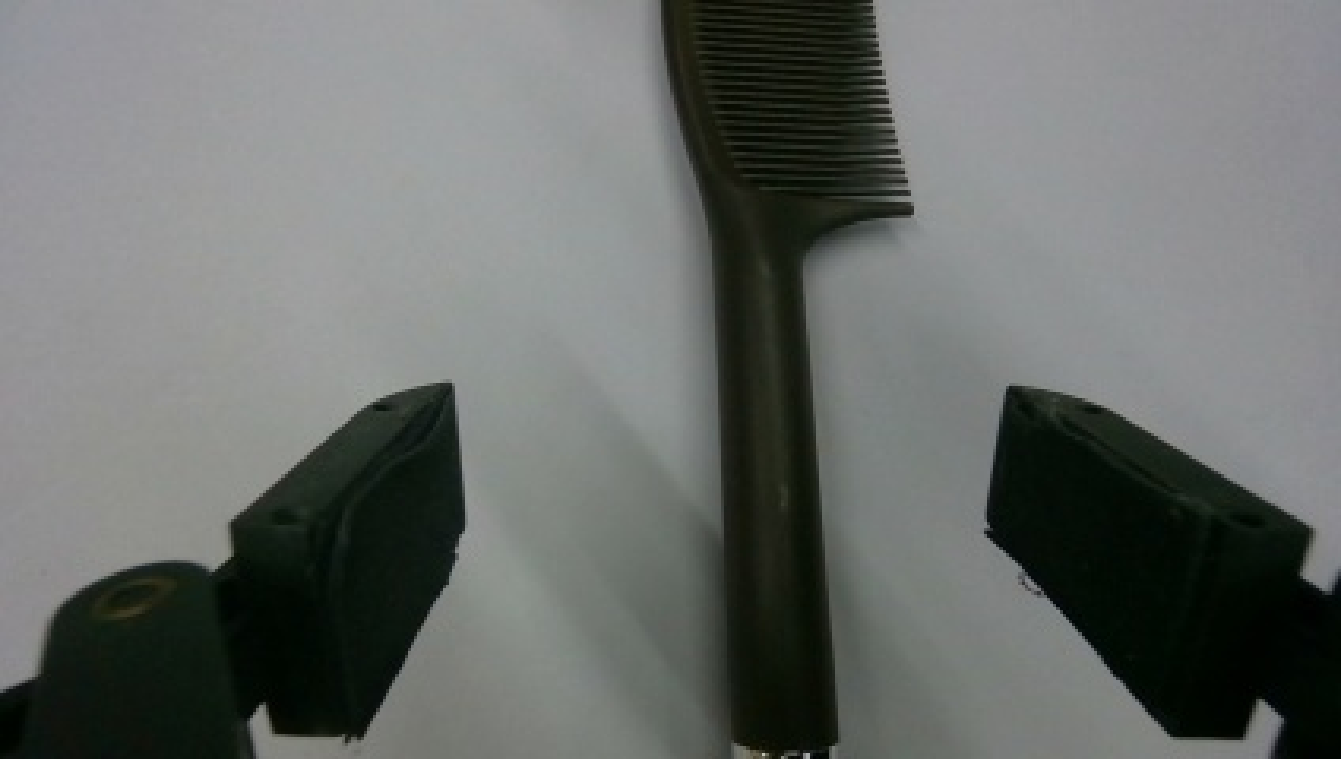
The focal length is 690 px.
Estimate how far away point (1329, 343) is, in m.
0.149
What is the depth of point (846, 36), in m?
0.160
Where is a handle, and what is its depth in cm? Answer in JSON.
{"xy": [785, 703], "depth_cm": 11.8}
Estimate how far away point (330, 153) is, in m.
0.158
